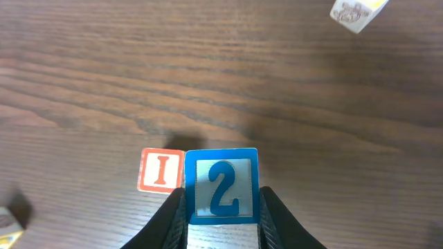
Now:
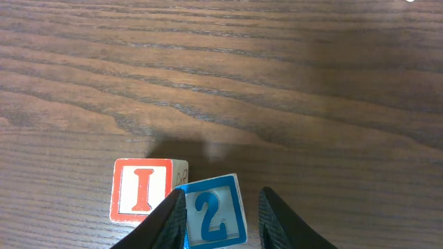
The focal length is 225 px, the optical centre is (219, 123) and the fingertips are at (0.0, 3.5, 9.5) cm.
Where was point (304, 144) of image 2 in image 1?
[276, 140]
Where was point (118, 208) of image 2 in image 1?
[144, 182]
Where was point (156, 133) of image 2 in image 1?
[167, 133]
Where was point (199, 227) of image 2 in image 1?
[209, 200]
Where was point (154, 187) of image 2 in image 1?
[169, 169]
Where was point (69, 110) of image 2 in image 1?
[101, 115]
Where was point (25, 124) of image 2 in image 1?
[69, 126]
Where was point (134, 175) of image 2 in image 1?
[156, 159]
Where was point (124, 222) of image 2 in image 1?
[148, 191]
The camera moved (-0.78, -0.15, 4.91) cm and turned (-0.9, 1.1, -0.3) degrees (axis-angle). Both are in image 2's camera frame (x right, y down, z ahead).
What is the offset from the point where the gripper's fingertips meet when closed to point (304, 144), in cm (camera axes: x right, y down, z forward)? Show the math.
Match in image 1: (276, 140)
Lens distortion: small
Corrected for the turn = (276, 140) rotated by (0.9, -1.1, 0.3) degrees = (271, 137)
Shift in x = 271 - 304 = -33 px
Pixels from centre = 271 - 219 = 52 px
Depth = (focal length × move right - pixels from centre × move ahead) / shift = (225 × (-0.78) - 52 × 4.91) / (-33) = (-175.5 - 255.32) / (-33) = -430.82 / (-33) = 13.1 cm
Right of the camera = (x - centre x) × depth / focal length = (304 - 219) × 13.1 / 225 = 4.9 cm
Down from the camera = (y - centre y) × depth / focal length = (144 - 123) × 13.1 / 225 = 1.2 cm
From the fingertips = (right, down, depth) - fingertips = (4.9, 1.2, 13.1) - (0.0, 3.5, 9.5) = (4.9, -2.3, 3.6) cm
Between the fingers? no
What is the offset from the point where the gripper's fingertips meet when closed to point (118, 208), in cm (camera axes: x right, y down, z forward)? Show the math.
Match in image 1: (144, 182)
Lens distortion: small
Corrected for the turn = (144, 182) rotated by (0.9, -1.1, 0.3) degrees = (139, 178)
Shift in y = 178 - 208 = -30 px
Pixels from centre = 178 - 123 = 55 px
Depth = (focal length × move down - pixels from centre × move ahead) / shift = (225 × (-0.15) - 55 × 4.91) / (-30) = (-33.75 - 270.05) / (-30) = -303.8 / (-30) = 10.1 cm
Right of the camera = (x - centre x) × depth / focal length = (118 - 219) × 10.1 / 225 = -4.5 cm
Down from the camera = (y - centre y) × depth / focal length = (208 - 123) × 10.1 / 225 = 3.8 cm
From the fingertips = (right, down, depth) - fingertips = (-4.5, 3.8, 10.1) - (0.0, 3.5, 9.5) = (-4.5, 0.3, 0.6) cm
Between the fingers? maybe
